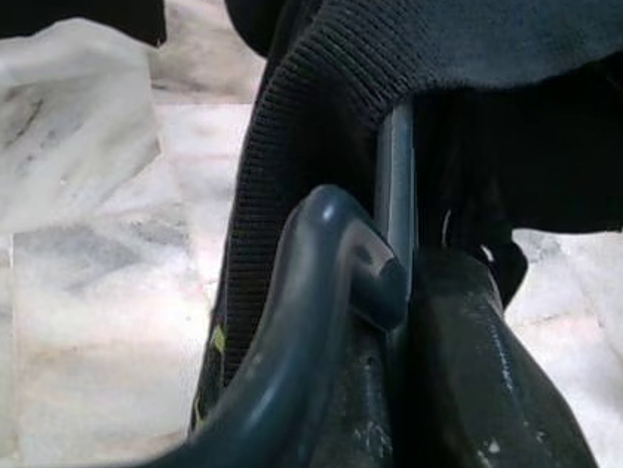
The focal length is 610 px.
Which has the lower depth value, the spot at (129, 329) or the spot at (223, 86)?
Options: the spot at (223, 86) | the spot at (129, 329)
the spot at (129, 329)
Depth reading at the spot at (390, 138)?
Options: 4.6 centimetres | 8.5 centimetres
8.5 centimetres
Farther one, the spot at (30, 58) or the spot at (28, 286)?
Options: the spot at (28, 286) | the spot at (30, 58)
the spot at (30, 58)
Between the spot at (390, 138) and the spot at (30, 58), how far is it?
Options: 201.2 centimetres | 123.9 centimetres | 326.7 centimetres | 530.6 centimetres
123.9 centimetres
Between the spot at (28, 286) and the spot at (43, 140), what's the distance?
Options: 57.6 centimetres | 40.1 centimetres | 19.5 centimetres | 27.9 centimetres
27.9 centimetres
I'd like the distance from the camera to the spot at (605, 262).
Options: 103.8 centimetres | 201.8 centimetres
103.8 centimetres
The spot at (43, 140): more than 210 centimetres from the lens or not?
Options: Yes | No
No
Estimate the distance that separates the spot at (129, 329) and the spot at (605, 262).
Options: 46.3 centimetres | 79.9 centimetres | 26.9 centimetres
79.9 centimetres
